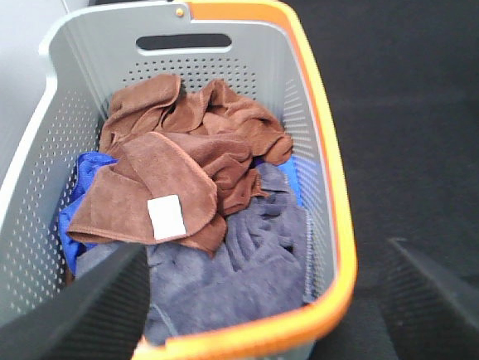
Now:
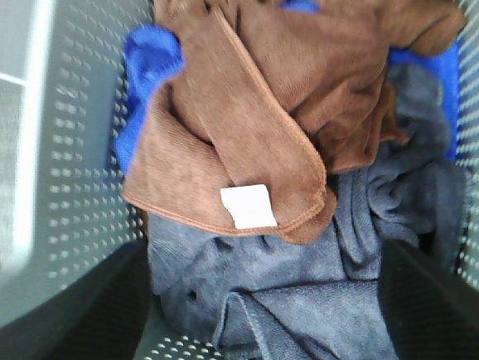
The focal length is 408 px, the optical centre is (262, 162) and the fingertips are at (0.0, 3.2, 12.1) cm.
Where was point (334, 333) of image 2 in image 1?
[229, 310]
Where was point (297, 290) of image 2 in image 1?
[201, 291]
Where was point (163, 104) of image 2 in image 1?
[107, 169]
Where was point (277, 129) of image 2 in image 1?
[185, 168]
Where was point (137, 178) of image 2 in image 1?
[83, 213]
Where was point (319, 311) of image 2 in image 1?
[218, 297]
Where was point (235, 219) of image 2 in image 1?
[155, 228]
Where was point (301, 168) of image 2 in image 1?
[201, 191]
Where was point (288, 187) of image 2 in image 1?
[193, 205]
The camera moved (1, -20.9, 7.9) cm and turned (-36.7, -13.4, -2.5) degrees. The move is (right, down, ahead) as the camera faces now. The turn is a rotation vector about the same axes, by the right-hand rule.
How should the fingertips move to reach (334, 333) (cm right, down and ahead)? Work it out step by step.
Same point in image 1: (229, 310)
Lens distortion: small
With the camera's turn undone = (229, 310) rotated by (36.7, 13.4, 2.5) degrees = (328, 39)
Shift in y = 39 - 333 = -294 px
Pixels from centre = 39 - 162 = -123 px
Depth = (focal length * move down - pixels from centre * move ahead) / shift = (408 * (-20.9) - (-123) * 7.9) / (-294) = (-8527.2 - (-971.7)) / (-294) = -7555.5 / (-294) = 25.7 cm
Right of the camera ≈ 4.5 cm
Down from the camera ≈ 10.6 cm
Offset = (right, down, depth) - fingertips = (4.5, 10.6, 25.7) - (0.0, 3.2, 12.1) = (4.5, 7.4, 13.6) cm
Between the fingers? no
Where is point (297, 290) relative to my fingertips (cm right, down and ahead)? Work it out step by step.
Same point in image 1: (201, 291)
Lens distortion: small
With the camera's turn undone = (201, 291) rotated by (36.7, 13.4, 2.5) degrees = (301, 18)
Shift in y = 18 - 290 = -272 px
Pixels from centre = 18 - 162 = -144 px
Depth = (focal length * move down - pixels from centre * move ahead) / shift = (408 * (-20.9) - (-144) * 7.9) / (-272) = (-8527.2 - (-1137.6)) / (-272) = -7389.6 / (-272) = 27.2 cm
Right of the camera = (x - centre x) * depth / focal length = (297 - 262) * 27.2 / 408 = 2.3 cm
Down from the camera = (y - centre y) * depth / focal length = (290 - 162) * 27.2 / 408 = 8.5 cm
Offset = (right, down, depth) - fingertips = (2.3, 8.5, 27.2) - (0.0, 3.2, 12.1) = (2.3, 5.3, 15.1) cm
Between the fingers? no
